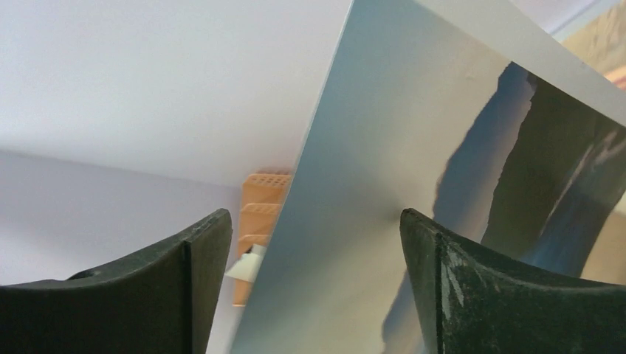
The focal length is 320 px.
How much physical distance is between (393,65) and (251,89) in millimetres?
481

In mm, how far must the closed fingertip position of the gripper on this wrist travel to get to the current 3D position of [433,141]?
71

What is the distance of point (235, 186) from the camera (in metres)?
0.930

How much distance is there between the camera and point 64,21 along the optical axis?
44.4 centimetres

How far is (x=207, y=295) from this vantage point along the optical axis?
0.118 metres

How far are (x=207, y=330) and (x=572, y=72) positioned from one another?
0.237 metres

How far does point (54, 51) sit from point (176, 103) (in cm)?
18.8

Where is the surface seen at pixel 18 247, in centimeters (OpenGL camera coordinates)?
(-65.1, -14.1, -68.7)

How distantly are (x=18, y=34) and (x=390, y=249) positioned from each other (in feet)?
2.014

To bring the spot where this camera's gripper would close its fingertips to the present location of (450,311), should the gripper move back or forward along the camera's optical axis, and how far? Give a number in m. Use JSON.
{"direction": "back", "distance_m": 0.055}

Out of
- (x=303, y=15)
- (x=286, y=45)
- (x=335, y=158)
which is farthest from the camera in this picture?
(x=286, y=45)

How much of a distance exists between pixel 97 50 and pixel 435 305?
0.592 metres

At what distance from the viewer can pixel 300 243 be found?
5.56 inches

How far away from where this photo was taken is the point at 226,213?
0.143 meters

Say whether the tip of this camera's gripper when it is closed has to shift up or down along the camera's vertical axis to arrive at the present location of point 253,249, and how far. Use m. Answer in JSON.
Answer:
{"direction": "down", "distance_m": 0.115}

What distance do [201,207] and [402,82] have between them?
82.4cm

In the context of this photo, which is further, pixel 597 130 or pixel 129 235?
pixel 129 235

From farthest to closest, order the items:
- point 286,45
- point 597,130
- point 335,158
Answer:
point 286,45 > point 597,130 > point 335,158

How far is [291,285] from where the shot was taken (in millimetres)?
146

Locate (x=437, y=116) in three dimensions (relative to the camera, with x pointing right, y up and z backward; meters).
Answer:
(0.059, 0.033, -0.159)

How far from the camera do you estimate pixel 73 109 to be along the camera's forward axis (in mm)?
610

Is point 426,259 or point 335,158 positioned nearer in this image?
point 426,259

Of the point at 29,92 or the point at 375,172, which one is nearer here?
the point at 375,172

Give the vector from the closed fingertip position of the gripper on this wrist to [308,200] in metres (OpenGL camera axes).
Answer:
(-0.003, 0.007, 0.013)

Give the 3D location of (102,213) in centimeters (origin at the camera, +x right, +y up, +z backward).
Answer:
(-52.6, -7.6, -77.3)

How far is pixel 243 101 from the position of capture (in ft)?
1.979

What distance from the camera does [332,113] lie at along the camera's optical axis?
13.0cm
